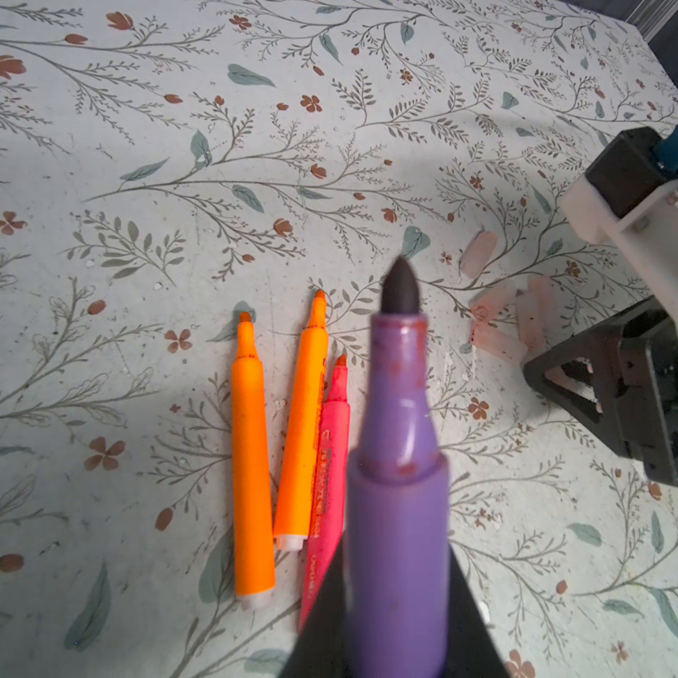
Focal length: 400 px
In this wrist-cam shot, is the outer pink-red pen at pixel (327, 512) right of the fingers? nope
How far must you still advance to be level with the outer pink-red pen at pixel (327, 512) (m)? 0.061 m forward.
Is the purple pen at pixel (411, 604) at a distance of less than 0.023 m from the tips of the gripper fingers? nope
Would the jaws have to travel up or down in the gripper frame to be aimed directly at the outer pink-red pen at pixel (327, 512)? Down.
